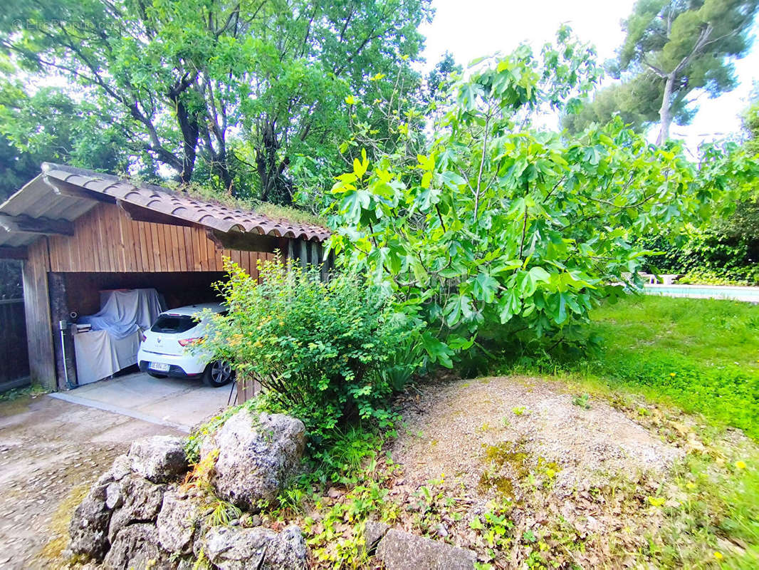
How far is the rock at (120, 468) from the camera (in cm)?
264.6
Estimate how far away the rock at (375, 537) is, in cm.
188.3
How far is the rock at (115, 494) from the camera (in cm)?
250.0
